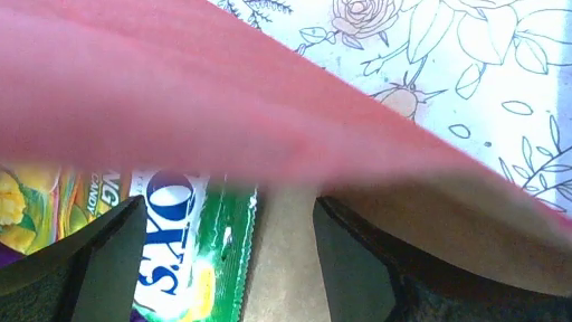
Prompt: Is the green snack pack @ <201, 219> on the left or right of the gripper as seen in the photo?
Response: left

